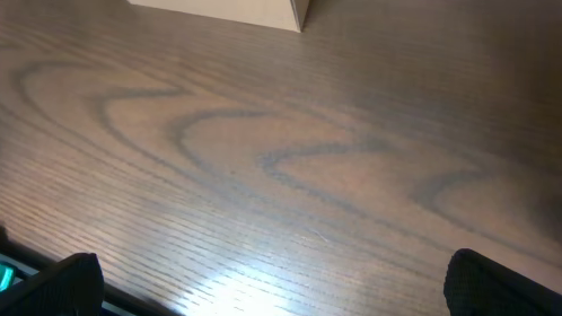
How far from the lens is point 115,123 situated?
1.206 ft

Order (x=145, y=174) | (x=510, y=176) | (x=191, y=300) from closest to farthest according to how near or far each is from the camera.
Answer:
(x=510, y=176), (x=191, y=300), (x=145, y=174)

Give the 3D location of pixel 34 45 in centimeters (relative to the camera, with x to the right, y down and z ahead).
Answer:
(-27.7, -12.6, 39.5)

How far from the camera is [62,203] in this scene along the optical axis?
36.5cm

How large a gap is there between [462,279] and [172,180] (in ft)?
0.986

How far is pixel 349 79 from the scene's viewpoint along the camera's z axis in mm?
337

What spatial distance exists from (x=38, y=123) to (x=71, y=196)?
0.301 feet

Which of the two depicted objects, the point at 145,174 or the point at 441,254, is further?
the point at 145,174

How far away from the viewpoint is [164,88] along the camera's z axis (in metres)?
0.364

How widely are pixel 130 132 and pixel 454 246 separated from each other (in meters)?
0.315

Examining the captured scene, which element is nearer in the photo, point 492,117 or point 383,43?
point 492,117

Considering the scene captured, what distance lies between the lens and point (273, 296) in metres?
0.322

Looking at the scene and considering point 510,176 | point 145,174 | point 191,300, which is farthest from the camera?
point 145,174

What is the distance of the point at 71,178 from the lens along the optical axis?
1.204 ft

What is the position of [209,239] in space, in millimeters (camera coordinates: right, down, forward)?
(-66, 75, 338)

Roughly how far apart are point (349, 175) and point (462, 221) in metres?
0.099

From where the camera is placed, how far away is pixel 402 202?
0.317 meters

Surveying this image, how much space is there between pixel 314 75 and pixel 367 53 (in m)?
0.052

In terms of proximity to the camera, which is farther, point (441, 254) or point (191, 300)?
point (191, 300)

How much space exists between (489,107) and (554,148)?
0.194ft

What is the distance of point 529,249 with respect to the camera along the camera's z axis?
0.977 ft

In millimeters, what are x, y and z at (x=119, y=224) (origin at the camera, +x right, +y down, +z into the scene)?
(-158, 64, 353)

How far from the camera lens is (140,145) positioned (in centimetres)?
36.0
